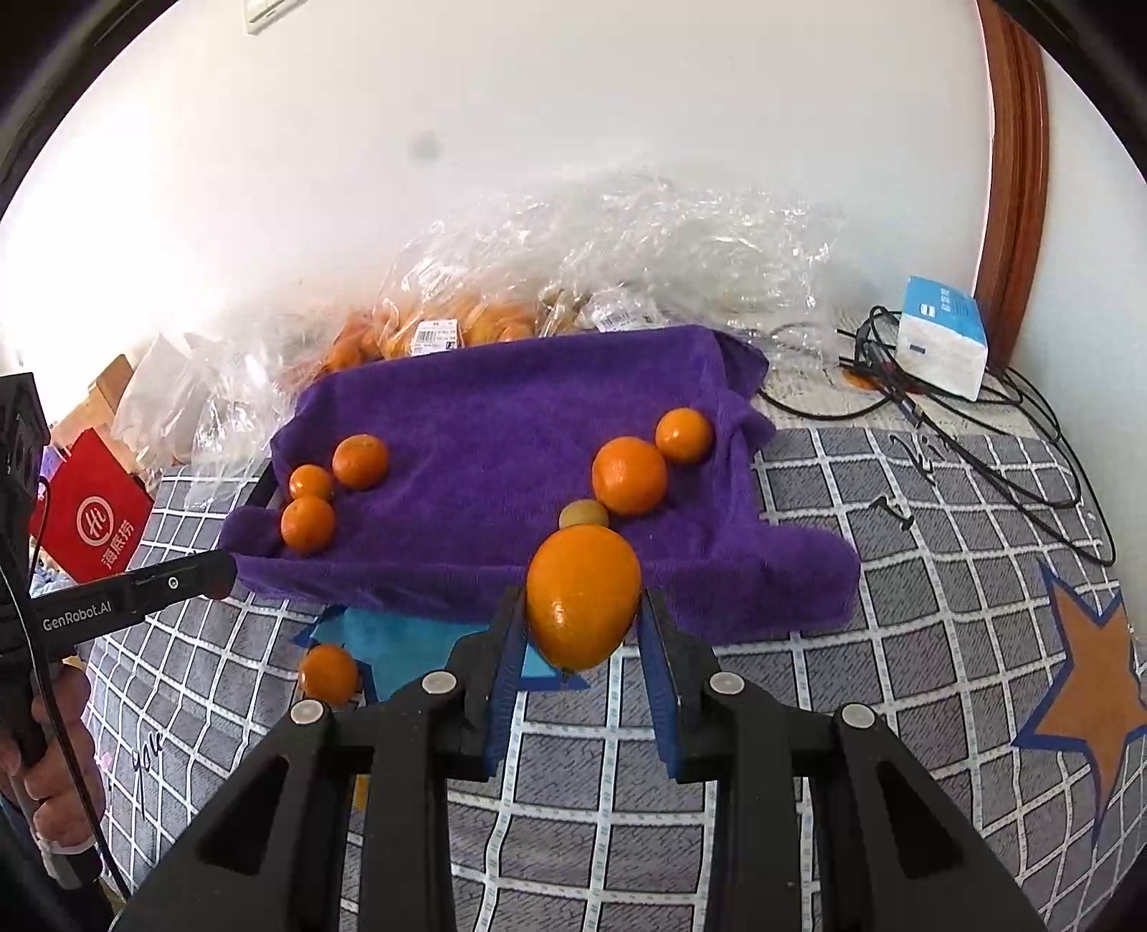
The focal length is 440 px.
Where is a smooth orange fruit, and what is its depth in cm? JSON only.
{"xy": [583, 577], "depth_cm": 11.0}
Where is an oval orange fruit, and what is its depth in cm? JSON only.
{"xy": [682, 438], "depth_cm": 24.6}
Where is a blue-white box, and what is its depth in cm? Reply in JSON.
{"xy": [941, 344], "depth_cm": 26.4}
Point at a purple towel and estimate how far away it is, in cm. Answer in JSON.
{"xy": [492, 435], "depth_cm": 30.4}
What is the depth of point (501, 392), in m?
0.336
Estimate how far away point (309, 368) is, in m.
0.363
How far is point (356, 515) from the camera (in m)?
0.270
